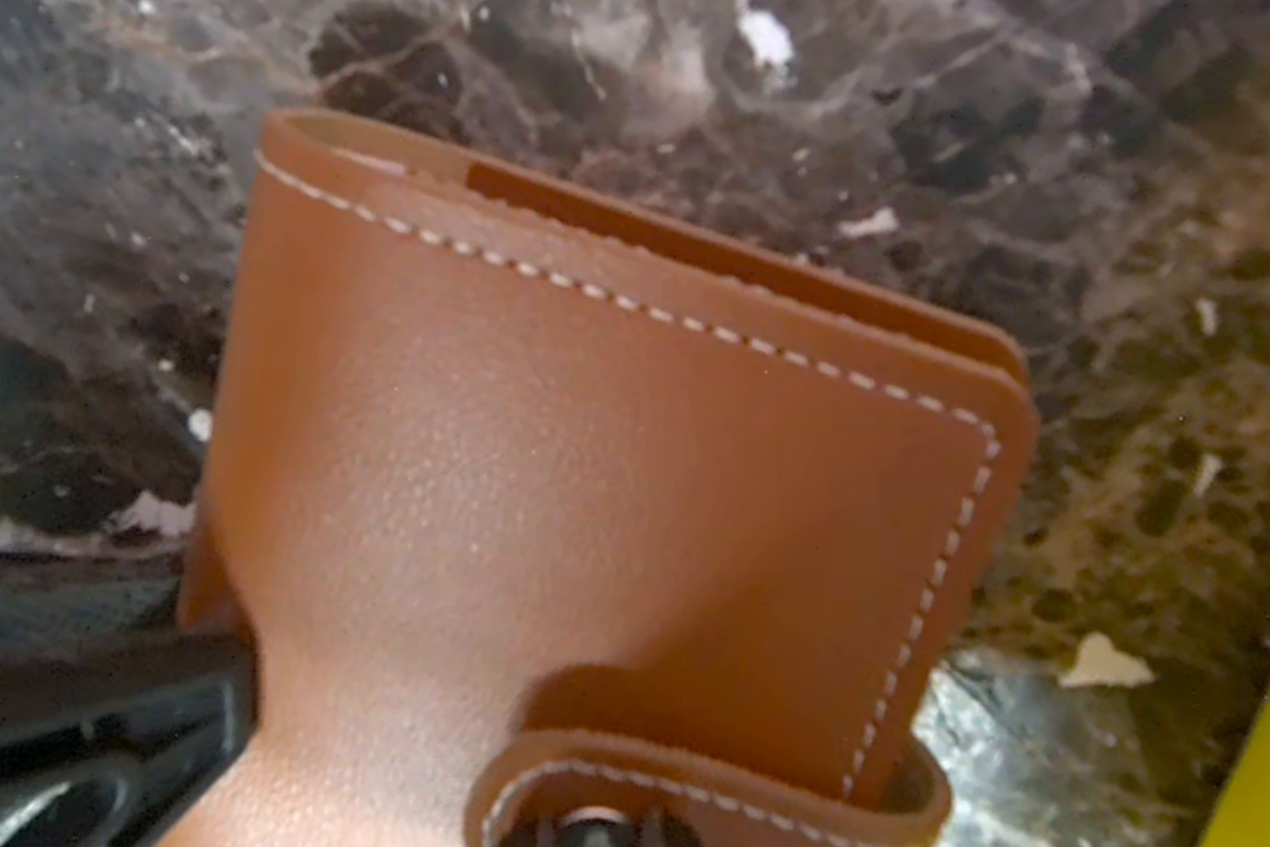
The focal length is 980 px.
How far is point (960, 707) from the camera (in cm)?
10.7
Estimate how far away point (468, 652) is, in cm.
9.9
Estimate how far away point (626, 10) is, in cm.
9.7
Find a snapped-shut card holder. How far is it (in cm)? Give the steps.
Position in the image: (613, 478)
Edge pixels: (188, 576), (918, 747)
Size in the image = √((918 − 188)² + (747 − 576)²) = 750 px
Real size ≈ 7.6 cm
Depth = focal length × real size / size in the image = 980 × 7.6 / 750 = 9.9 cm
